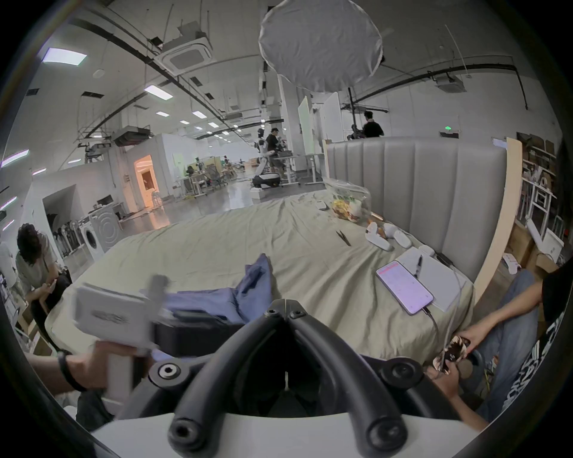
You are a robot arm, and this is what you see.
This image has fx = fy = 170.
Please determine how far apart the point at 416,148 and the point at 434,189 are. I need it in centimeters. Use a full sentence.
The estimated distance from the point at 434,189 to the point at 416,148 is 14.8 cm.
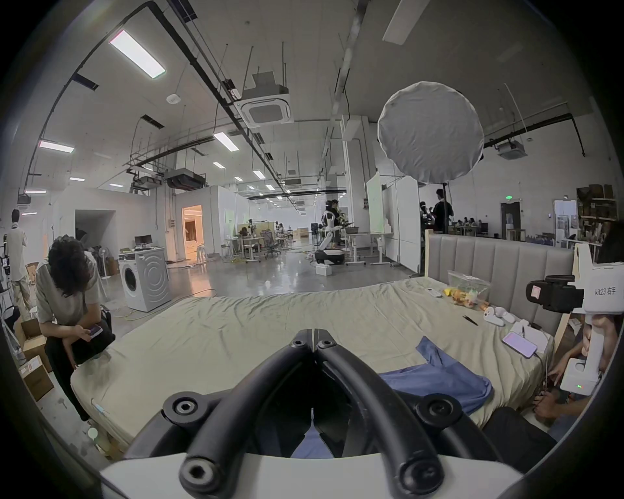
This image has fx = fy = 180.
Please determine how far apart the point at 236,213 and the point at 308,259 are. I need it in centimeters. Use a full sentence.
The estimated distance from the point at 308,259 to the point at 236,213 is 439.7 cm.
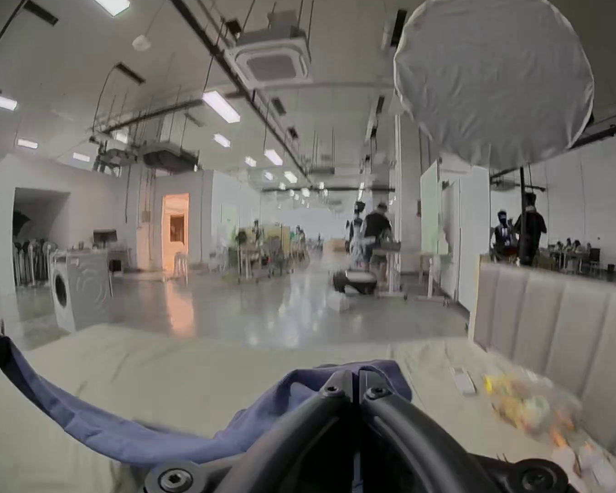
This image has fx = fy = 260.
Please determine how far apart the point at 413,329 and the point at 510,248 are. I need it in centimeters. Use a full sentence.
The estimated distance from the point at 510,248 to the point at 413,329 is 208.6 cm.
